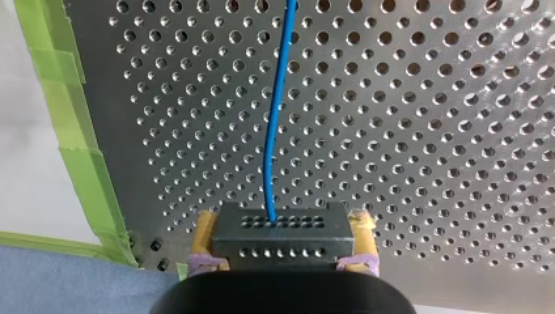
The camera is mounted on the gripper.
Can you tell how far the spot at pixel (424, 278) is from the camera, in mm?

368 mm.

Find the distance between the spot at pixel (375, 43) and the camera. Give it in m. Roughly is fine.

0.26 m.

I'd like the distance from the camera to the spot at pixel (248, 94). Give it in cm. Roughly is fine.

30 cm.

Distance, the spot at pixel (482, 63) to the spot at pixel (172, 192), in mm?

272 mm.

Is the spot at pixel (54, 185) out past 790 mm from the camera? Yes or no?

No.

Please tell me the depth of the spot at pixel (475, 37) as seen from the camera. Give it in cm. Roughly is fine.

25 cm.

